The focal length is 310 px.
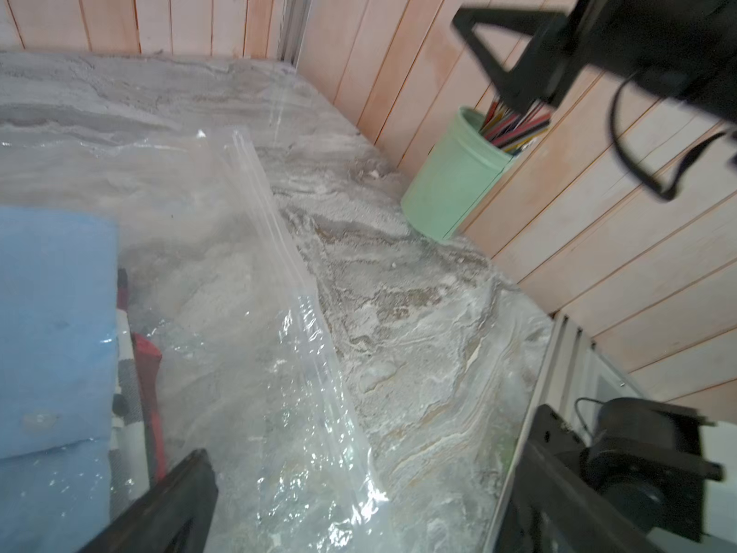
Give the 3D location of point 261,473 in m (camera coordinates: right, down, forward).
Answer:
(-0.080, 0.137, 0.227)

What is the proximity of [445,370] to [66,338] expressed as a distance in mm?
324

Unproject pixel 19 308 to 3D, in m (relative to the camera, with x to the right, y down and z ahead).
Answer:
(-0.188, 0.016, 0.164)

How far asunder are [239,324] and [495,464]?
0.942 feet

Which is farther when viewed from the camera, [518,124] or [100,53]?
[100,53]

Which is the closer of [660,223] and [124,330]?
[124,330]

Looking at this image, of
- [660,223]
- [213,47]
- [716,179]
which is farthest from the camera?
[213,47]

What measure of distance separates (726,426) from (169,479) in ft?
1.191

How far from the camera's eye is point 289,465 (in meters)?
0.237

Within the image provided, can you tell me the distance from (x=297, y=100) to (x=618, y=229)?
21.48 inches

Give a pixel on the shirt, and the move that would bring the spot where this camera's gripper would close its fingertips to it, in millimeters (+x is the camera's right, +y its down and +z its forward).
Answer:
(16,311), offset (-187, -35, 68)

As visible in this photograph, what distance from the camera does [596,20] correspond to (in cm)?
16.6

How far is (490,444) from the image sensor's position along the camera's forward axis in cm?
32.6

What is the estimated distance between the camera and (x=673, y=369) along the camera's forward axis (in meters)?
0.467

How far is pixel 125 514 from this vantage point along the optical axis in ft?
0.222

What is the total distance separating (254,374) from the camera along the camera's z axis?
265 mm

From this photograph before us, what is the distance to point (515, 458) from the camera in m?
0.329

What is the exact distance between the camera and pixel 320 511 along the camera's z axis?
0.229 meters
